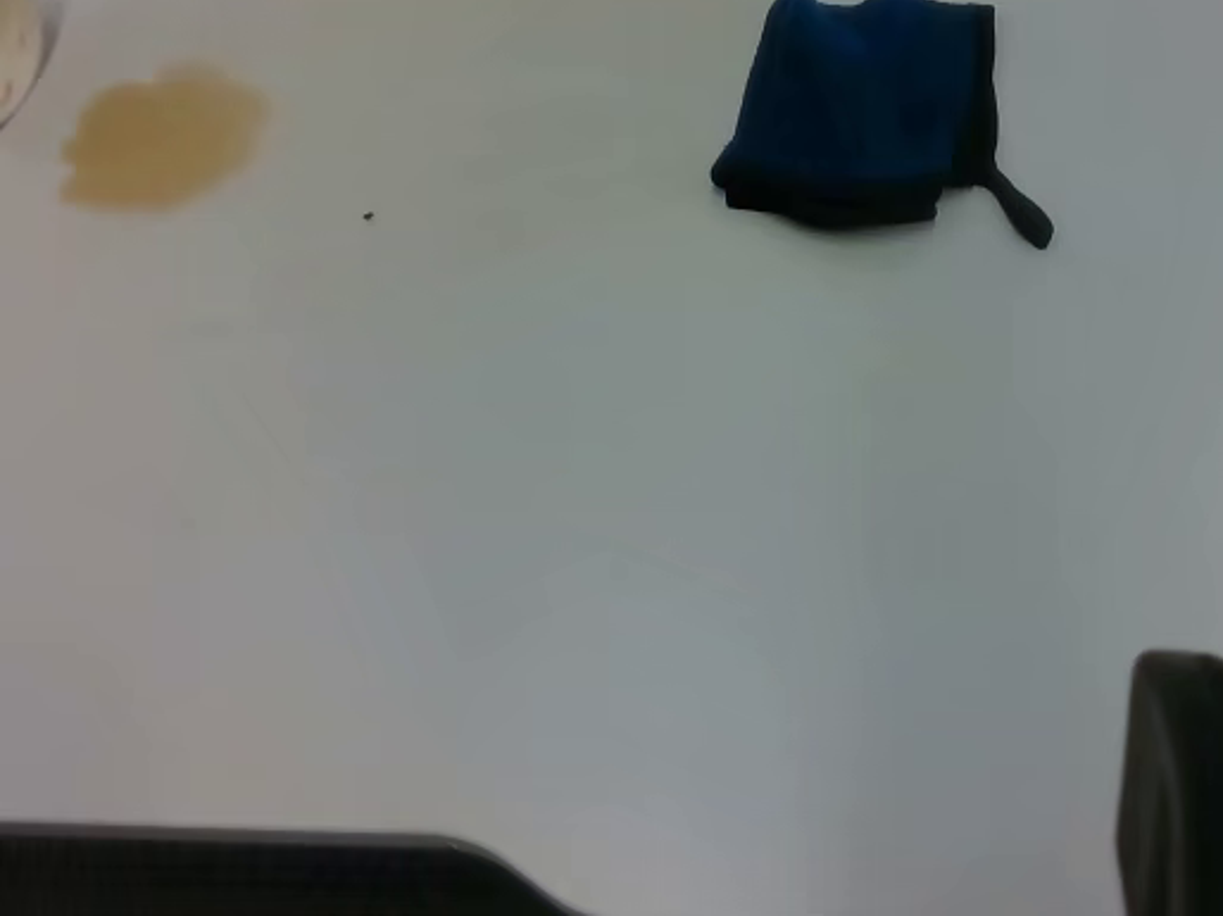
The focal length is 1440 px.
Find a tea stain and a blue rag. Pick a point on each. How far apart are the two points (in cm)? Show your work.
Tea stain: at (155, 141), depth ≈ 60.9 cm
Blue rag: at (869, 113), depth ≈ 59.8 cm
Offset in the image plane ≈ 29.7 cm
Depth offset = 60.9 - 59.8 = 1.1 cm
Total distance = sqrt(offset in the image plane^2 + depth offset^2) = sqrt(29.7^2 + 1.1^2) = 29.7 cm
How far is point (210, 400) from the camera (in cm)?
54.2
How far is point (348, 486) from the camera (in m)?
0.52
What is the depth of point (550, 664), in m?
0.49
